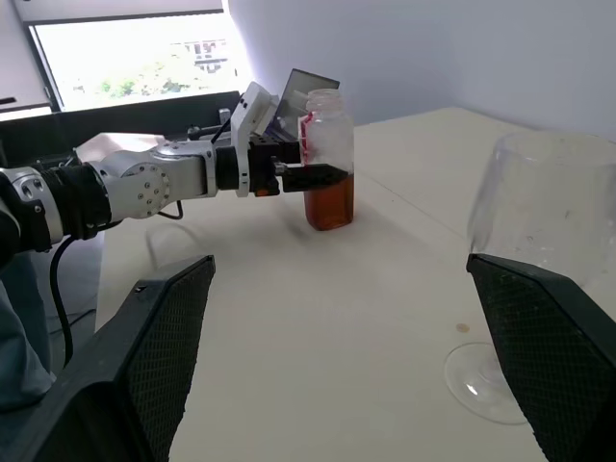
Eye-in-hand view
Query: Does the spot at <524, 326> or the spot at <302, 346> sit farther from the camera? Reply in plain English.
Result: I'd go with the spot at <302, 346>.
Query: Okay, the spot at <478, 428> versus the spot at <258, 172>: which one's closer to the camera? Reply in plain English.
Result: The spot at <478, 428> is closer to the camera.
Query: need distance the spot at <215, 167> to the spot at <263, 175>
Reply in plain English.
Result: Somewhere around 2.0 in.
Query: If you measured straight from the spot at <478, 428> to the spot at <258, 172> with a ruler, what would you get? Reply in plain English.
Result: Roughly 11.7 in in a straight line.
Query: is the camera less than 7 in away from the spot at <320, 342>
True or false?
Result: false
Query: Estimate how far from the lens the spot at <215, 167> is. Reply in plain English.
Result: Roughly 15.4 in from the viewpoint.
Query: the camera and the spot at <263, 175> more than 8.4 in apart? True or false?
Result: true
